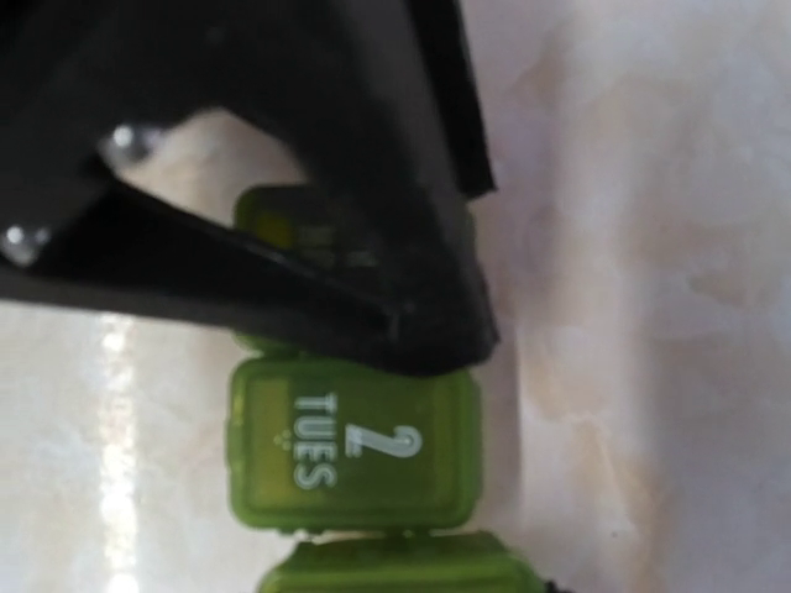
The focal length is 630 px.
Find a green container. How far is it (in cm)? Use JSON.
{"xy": [341, 445], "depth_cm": 9.8}
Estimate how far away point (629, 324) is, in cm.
12.7
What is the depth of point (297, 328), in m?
0.084
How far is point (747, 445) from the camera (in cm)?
12.3
